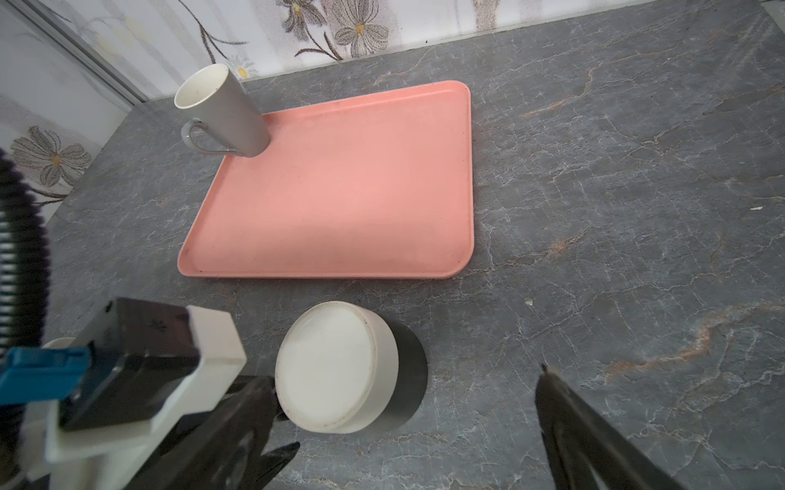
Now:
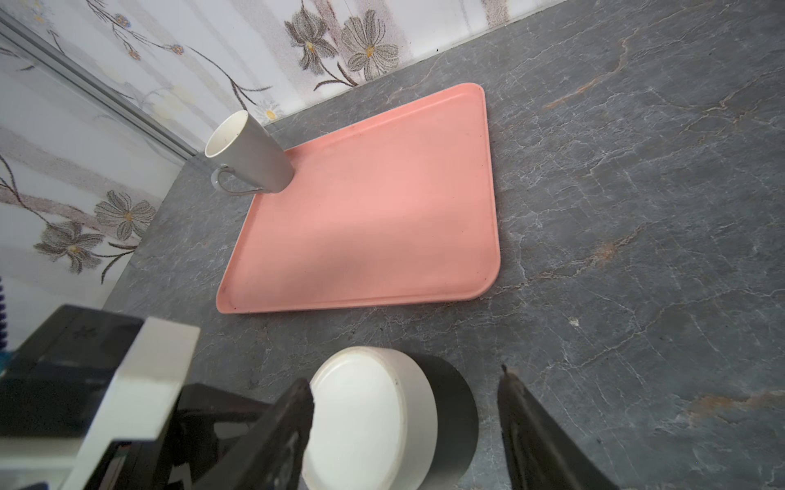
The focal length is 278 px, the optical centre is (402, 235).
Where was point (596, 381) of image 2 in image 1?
[541, 350]
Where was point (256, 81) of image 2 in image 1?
[230, 33]
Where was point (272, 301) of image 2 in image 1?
[243, 267]
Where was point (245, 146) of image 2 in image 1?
[222, 103]
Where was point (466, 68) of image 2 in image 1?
[454, 66]
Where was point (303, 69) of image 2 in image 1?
[286, 31]
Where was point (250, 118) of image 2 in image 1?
[230, 74]
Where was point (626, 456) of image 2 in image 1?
hidden
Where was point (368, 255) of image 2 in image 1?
[349, 230]
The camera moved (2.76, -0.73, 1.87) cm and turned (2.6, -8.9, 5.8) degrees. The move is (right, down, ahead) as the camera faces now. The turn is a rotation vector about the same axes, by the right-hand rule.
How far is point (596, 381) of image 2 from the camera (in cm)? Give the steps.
In image 1: (541, 350)
Lens distortion: small, but non-square pixels can throw off triangulation
Depth by eye ≈ 18.5 cm
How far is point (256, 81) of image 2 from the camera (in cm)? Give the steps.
In image 1: (230, 33)
Lens distortion: small, but non-square pixels can throw off triangulation
Depth by eye ≈ 57.7 cm
